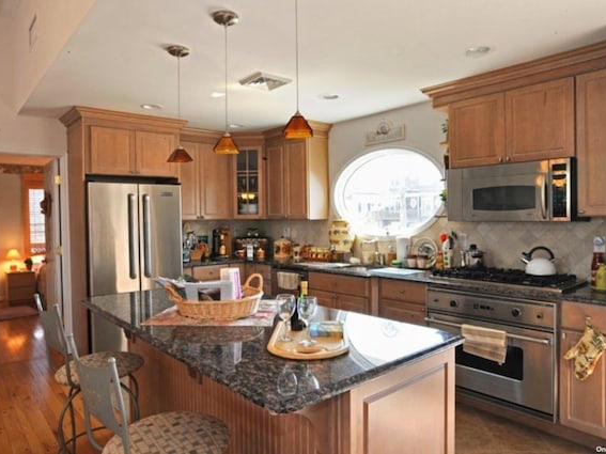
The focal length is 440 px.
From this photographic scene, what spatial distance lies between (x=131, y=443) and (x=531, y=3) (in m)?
2.62

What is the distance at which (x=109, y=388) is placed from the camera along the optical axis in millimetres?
1495

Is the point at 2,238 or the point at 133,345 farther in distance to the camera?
the point at 2,238

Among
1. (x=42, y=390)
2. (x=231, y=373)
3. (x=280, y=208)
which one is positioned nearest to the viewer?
(x=231, y=373)

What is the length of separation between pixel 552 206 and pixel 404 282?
1187 mm

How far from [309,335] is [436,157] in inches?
110

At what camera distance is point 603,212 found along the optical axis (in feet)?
9.29

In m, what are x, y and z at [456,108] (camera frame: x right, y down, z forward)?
(1.22, -0.94, 3.53)

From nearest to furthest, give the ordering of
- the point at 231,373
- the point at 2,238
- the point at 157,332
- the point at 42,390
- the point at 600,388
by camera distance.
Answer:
the point at 231,373
the point at 157,332
the point at 600,388
the point at 42,390
the point at 2,238

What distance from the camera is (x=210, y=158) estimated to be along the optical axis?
5.38m

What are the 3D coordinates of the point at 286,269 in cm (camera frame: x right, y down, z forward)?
(-17, 46, 477)

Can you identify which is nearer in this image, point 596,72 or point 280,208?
point 596,72

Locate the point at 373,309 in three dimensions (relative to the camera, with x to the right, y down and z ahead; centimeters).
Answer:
(60, 70, 381)

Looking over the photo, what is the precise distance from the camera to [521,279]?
3.08 metres

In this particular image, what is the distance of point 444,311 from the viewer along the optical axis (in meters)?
3.30

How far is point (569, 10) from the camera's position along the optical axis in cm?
227

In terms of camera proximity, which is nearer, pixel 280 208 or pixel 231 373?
pixel 231 373

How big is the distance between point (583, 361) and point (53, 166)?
493cm

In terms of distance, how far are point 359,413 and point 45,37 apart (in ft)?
10.6

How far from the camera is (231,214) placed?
5.52 metres

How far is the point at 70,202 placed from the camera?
14.9ft

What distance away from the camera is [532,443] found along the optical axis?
2793 mm

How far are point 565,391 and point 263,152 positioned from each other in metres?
3.94
